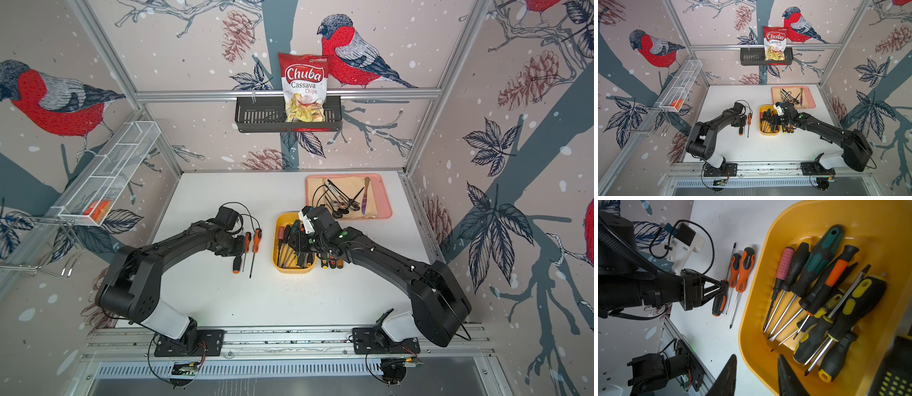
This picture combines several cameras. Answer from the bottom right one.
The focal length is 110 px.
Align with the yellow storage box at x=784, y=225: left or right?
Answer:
right
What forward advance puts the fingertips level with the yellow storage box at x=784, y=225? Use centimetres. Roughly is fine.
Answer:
14
